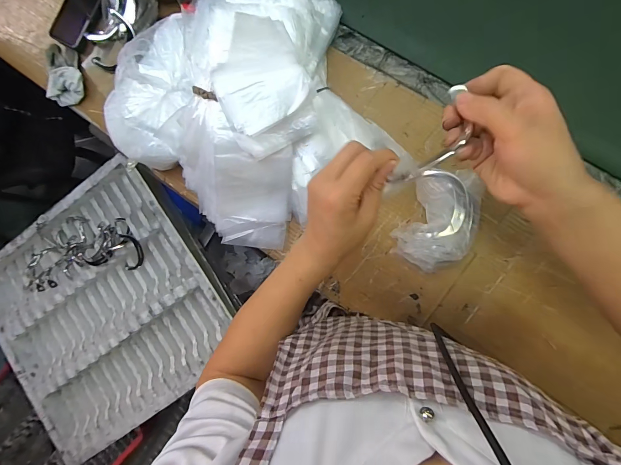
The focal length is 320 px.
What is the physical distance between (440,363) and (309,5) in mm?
457

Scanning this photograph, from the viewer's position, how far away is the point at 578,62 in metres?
0.505

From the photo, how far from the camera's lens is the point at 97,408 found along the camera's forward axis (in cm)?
76.6

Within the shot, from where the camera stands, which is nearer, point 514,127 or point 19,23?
point 514,127

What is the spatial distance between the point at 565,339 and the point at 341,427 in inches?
15.28

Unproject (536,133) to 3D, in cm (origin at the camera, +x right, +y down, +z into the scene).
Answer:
(16.8, -7.4, 25.1)

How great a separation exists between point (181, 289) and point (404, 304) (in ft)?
1.626

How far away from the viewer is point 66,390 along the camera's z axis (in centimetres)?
79.0

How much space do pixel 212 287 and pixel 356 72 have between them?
50.8 cm

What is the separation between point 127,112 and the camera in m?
0.443

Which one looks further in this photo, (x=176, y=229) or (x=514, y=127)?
(x=176, y=229)

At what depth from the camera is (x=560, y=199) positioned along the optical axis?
26.0 cm

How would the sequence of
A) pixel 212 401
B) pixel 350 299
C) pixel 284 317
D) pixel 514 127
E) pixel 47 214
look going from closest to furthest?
pixel 514 127
pixel 212 401
pixel 284 317
pixel 350 299
pixel 47 214

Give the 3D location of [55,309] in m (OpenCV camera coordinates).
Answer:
(-0.642, 0.194, 0.776)

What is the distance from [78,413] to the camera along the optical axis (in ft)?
2.569

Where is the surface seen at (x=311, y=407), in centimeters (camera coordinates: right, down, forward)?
(0.0, 13.8, 25.4)

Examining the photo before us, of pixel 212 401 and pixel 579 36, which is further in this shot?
pixel 579 36

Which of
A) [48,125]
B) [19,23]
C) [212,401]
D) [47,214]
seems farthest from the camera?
[48,125]

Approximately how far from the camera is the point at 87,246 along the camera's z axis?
75.7 cm

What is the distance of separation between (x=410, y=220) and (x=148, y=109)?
1.347ft

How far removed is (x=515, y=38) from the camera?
549 millimetres

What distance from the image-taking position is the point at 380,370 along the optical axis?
277 mm

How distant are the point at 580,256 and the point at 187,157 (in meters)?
0.454
